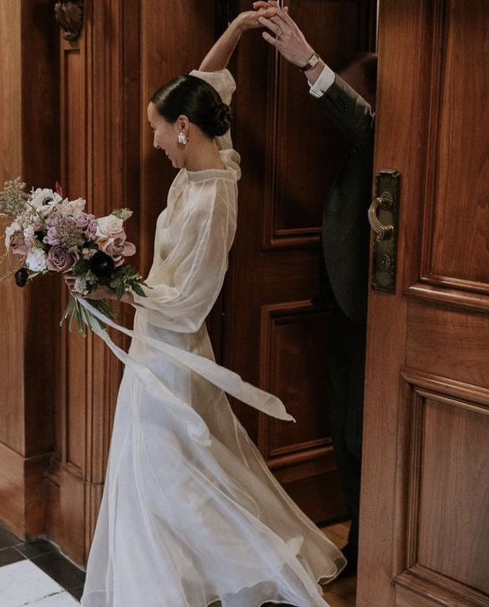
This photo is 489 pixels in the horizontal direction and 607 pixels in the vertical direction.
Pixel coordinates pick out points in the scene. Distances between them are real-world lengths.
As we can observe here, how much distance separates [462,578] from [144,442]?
959 mm

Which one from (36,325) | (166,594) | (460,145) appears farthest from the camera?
(36,325)

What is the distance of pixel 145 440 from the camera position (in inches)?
113

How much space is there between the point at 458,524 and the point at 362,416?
0.63m

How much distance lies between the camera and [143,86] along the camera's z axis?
3.07 meters

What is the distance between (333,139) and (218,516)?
1.40 m

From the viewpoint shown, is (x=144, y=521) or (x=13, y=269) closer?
(x=144, y=521)

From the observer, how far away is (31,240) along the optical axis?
2612 mm

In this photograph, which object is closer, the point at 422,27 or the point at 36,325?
the point at 422,27

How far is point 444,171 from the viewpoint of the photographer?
94.1 inches

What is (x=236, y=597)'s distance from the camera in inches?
116

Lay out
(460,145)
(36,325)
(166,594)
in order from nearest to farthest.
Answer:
(460,145)
(166,594)
(36,325)

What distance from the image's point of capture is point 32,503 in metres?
3.50

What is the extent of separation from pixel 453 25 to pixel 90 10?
1.24 metres

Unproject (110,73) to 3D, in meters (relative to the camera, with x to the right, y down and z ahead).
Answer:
(-0.42, -0.73, 3.04)

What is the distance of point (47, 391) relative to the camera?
11.5 ft

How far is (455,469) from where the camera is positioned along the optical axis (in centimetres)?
249

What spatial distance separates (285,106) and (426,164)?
3.27 feet

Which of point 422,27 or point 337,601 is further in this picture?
point 337,601

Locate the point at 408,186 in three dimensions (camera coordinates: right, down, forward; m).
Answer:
(0.41, -0.29, 2.45)

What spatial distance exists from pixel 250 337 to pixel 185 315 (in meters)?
0.60

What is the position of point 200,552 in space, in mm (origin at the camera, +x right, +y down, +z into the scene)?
(-131, 735, 2908)

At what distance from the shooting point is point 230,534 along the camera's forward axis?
9.59 ft
